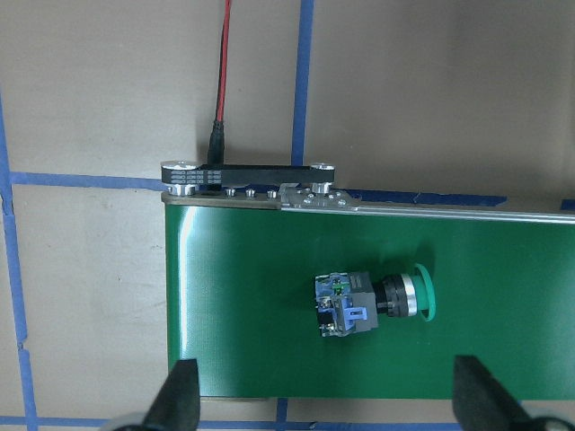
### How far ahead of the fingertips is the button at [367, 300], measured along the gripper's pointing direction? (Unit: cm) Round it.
Approximately 12 cm.

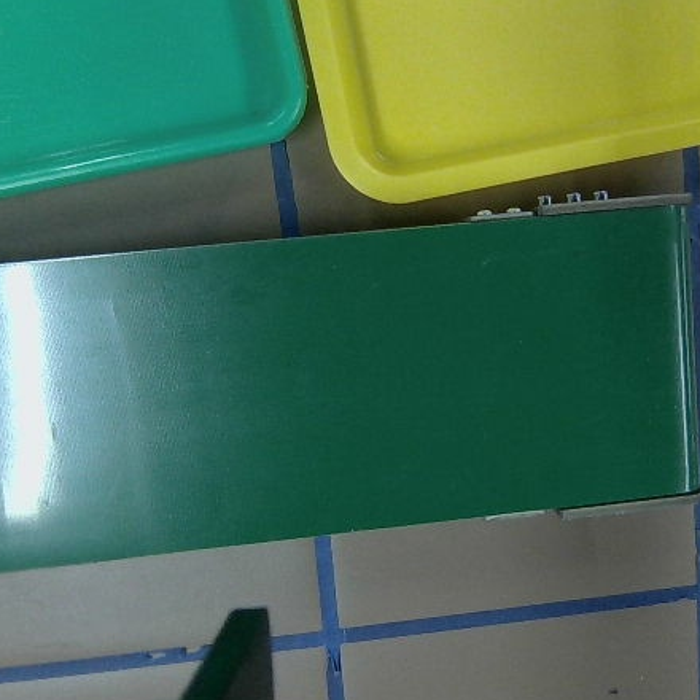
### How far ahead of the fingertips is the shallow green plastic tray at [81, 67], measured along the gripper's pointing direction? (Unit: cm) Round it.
Approximately 26 cm.

